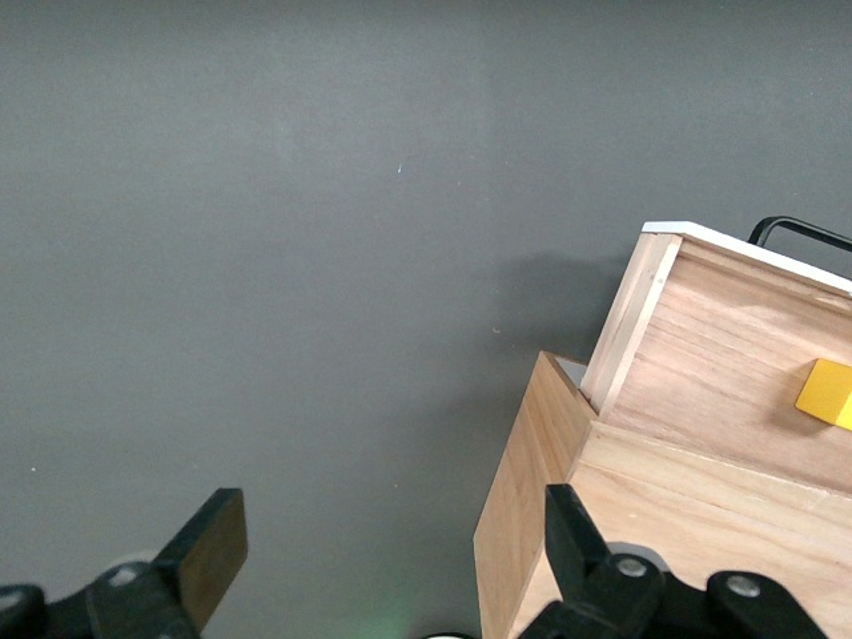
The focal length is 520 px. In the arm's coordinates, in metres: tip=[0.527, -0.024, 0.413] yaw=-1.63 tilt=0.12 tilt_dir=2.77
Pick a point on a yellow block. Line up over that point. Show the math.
Yellow block: pixel (827, 393)
Where the gripper would land: (434, 306)
Error right in the picture ≈ 0.333 m
Error up in the picture ≈ -0.054 m
Picture right, in the arm's axes = (cos(yaw), sin(yaw)) = (cos(-1.63), sin(-1.63)) = (-0.059, -0.998)
Picture up, in the arm's axes = (-sin(yaw), cos(yaw)) = (0.998, -0.059)
Move = error right * picture right + error up * picture up = 0.333 * (-0.059, -0.998) + (-0.054) * (0.998, -0.059) = (-0.074, -0.329) m
New position = tip + move = (0.527, -0.024) + (-0.074, -0.329) = (0.453, -0.353) m
Length of the move = sqrt((-0.074)^2 + (-0.329)^2) = 0.337 m
Lined up before the move (within 0.02 m)? 0.337 >= 0.02, so no
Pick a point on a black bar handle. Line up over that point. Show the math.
Black bar handle: pixel (764, 226)
Where the gripper would land: (434, 306)
Error right in the picture ≈ 0.271 m
Error up in the picture ≈ 0.084 m
Picture right, in the arm's axes = (cos(yaw), sin(yaw)) = (cos(-1.63), sin(-1.63)) = (-0.059, -0.998)
Picture up, in the arm's axes = (-sin(yaw), cos(yaw)) = (0.998, -0.059)
Move = error right * picture right + error up * picture up = 0.271 * (-0.059, -0.998) + 0.084 * (0.998, -0.059) = (0.068, -0.275) m
New position = tip + move = (0.527, -0.024) + (0.068, -0.275) = (0.595, -0.299) m
Length of the move = sqrt(0.068^2 + (-0.275)^2) = 0.283 m
Lined up before the move (within 0.02 m)? 0.283 >= 0.02, so no
